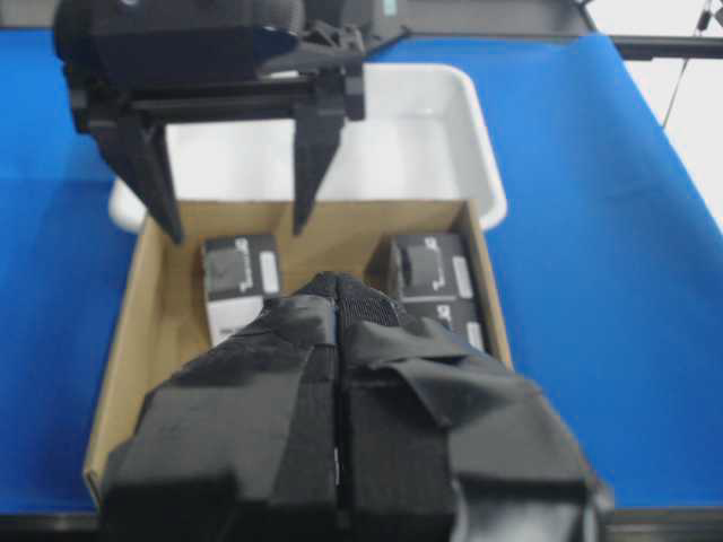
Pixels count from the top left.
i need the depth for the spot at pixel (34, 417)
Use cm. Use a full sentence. Seen from the camera, the spot at pixel (34, 417) lies at a depth of 44.6cm.
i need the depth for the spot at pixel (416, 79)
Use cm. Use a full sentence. Seen from the camera, the spot at pixel (416, 79) lies at a depth of 66.6cm.
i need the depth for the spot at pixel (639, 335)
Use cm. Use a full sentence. Seen from the camera, the spot at pixel (639, 335) lies at a depth of 50.8cm.
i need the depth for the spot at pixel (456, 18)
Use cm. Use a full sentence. Seen from the camera, the spot at pixel (456, 18) lies at a depth of 83.1cm.
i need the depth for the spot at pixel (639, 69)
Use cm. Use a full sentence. Seen from the camera, the spot at pixel (639, 69) lies at a depth of 80.0cm.
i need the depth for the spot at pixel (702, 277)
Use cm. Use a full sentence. Seen from the camera, the spot at pixel (702, 277) lies at a depth of 55.0cm.
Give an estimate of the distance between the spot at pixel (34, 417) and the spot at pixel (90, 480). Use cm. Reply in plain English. Straight-line distance, the spot at pixel (34, 417) to the spot at pixel (90, 480): 12.6cm.
